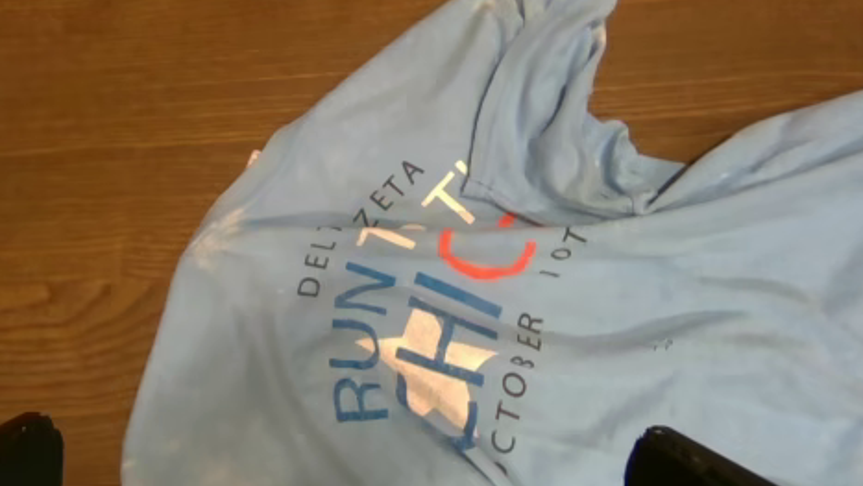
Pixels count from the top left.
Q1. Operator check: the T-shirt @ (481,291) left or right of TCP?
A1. Easy: right.

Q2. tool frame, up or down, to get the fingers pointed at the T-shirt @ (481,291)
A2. The gripper should go down.

